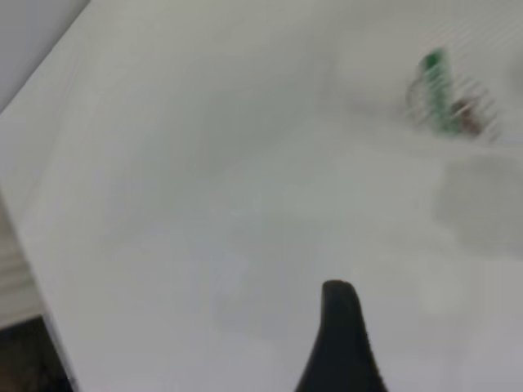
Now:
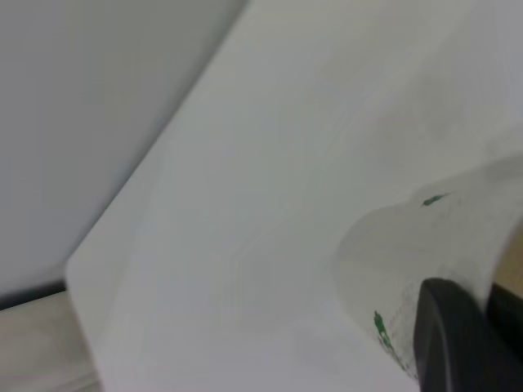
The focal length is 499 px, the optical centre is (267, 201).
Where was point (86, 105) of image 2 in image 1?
out of view
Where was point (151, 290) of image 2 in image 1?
[90, 156]
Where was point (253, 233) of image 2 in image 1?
[207, 83]
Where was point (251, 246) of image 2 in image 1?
[204, 96]
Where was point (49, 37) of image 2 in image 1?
out of view
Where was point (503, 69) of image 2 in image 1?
out of view
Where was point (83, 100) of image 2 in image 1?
out of view
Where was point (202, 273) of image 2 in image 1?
[148, 131]
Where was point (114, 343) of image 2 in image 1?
[45, 218]
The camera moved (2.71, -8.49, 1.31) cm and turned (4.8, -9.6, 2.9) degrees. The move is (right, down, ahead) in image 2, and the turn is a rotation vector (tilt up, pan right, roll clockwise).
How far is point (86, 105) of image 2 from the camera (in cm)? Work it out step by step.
In image 1: out of view, so can't triangulate
Depth by eye ~ 39.9 cm
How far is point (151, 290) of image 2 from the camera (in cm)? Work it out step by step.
In image 1: (90, 156)
Lens distortion: small
With the camera's turn undone = (90, 156) rotated by (-4.8, 9.6, -2.9) degrees = (179, 206)
Shift in y = 206 - 290 = -84 px
Pixels from centre = 206 - 201 = 5 px
Depth = (focal length * move down - pixels from centre * move ahead) / shift = (499 * (-8.49) - 5 * 1.31) / (-84) = (-4236.51 - 6.55) / (-84) = -4243.06 / (-84) = 50.5 cm
